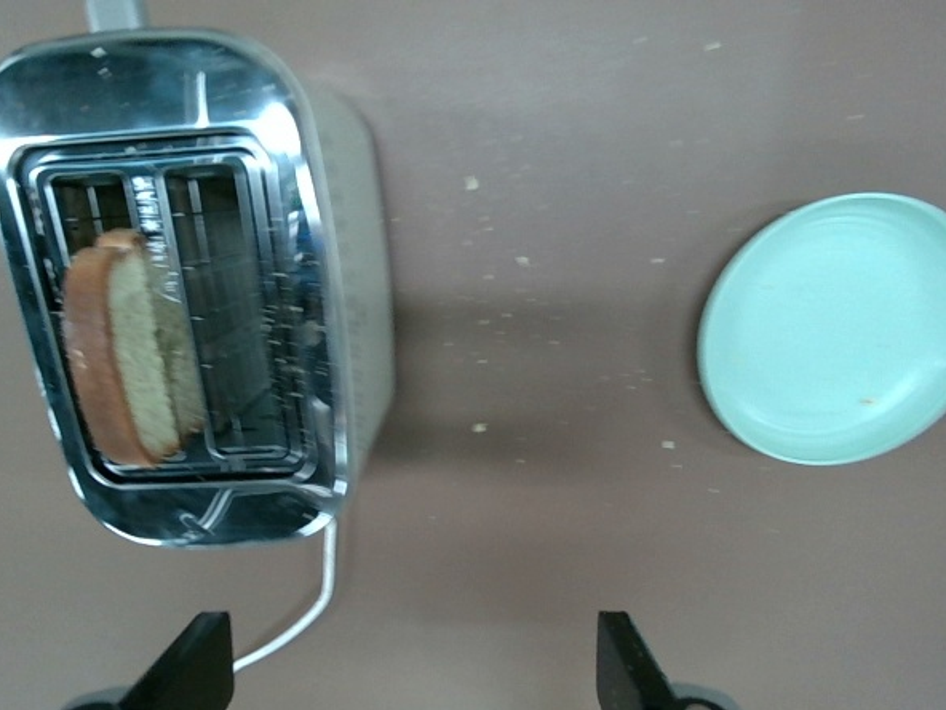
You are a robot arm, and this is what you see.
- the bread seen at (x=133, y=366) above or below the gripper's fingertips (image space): above
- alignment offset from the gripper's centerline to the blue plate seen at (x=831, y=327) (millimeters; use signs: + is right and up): 287, 84
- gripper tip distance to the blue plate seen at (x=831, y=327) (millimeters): 423
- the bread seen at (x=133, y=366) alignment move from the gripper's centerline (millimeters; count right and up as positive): -128, 63
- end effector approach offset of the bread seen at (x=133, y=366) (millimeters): 106
